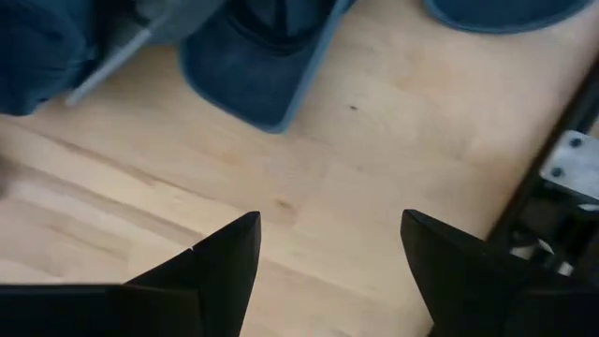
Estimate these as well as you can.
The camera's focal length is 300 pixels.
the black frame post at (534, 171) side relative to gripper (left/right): Right.
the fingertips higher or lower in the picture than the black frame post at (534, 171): Lower.
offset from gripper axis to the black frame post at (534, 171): Right: 23.1 cm, down: 5.4 cm.
